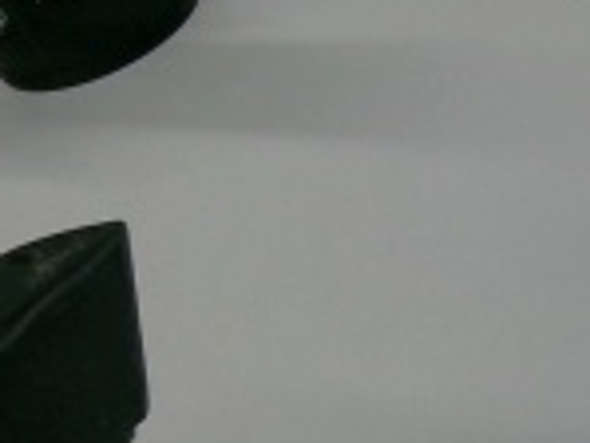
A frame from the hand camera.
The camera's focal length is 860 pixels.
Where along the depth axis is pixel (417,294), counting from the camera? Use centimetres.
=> 19.9 centimeters or so.
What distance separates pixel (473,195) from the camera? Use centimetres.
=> Around 21.5 centimeters.
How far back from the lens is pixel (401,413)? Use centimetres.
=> Maybe 17.8 centimeters.
